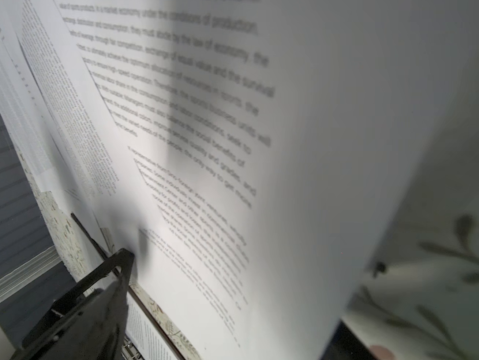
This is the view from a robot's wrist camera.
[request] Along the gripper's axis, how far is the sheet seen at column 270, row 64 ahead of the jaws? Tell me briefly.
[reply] About 1 cm, forward only.
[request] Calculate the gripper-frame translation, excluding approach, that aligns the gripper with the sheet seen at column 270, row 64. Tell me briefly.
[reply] Shift 2 cm to the right and 8 cm up.
